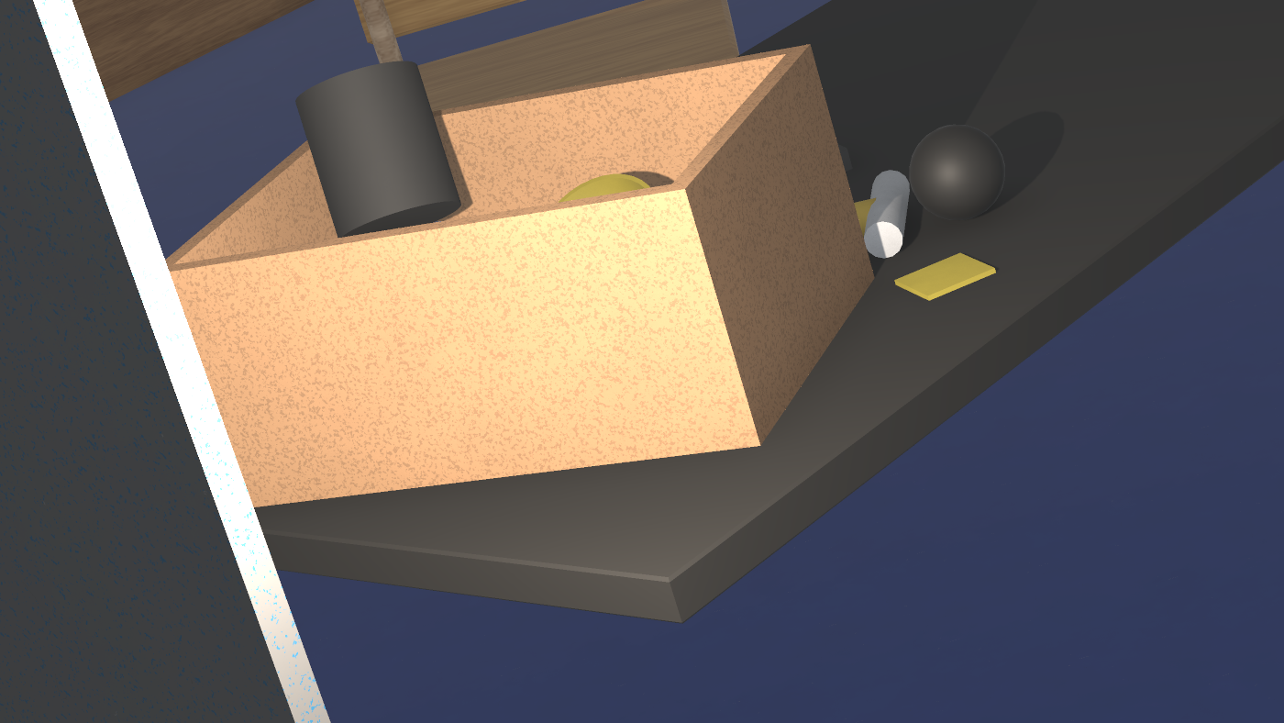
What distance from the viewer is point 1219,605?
114.34 inches

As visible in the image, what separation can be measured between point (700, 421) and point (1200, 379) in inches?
63.27

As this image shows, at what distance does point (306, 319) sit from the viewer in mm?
1969

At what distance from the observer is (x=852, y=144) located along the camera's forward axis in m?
2.413

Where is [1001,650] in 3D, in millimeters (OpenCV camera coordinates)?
(340, 274, 2943)

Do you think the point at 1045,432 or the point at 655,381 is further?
the point at 1045,432

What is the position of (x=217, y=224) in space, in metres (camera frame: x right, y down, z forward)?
(-0.281, -0.091, 2.062)

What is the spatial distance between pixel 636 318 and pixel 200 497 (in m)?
0.441

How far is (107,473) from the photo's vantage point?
155.9 cm

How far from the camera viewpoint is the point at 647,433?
75.59 inches

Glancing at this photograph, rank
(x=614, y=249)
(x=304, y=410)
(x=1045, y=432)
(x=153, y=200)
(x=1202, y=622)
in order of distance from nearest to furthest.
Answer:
(x=614, y=249) → (x=304, y=410) → (x=1202, y=622) → (x=1045, y=432) → (x=153, y=200)

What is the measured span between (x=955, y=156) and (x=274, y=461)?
20.10 inches

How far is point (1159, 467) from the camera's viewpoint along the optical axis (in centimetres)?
322.3

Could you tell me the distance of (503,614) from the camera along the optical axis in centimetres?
335.0

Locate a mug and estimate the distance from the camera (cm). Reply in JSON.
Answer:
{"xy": [378, 150], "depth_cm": 205.0}

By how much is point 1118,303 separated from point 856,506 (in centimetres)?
52.2

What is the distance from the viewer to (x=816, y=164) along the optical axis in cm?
204.3

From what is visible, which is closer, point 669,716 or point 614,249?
point 614,249
